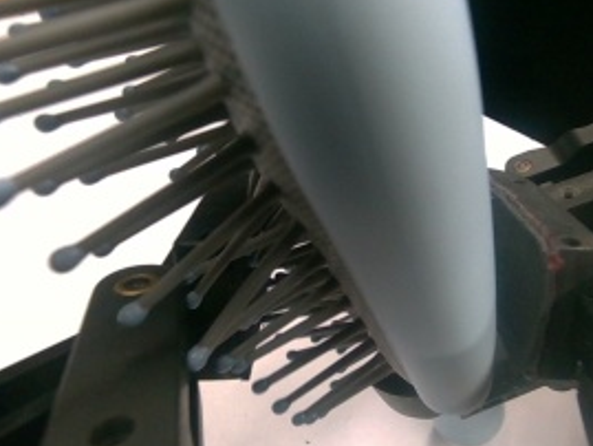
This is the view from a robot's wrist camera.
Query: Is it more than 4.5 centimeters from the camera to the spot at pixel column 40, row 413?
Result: Yep
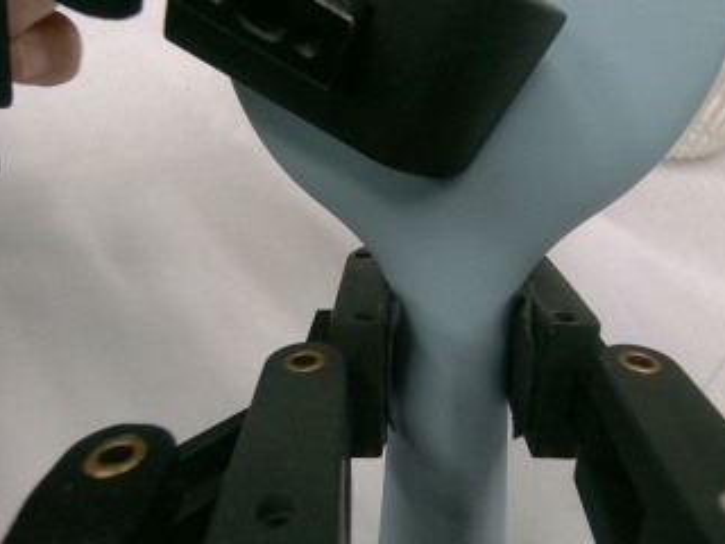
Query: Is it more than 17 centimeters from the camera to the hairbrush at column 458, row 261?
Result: Nope
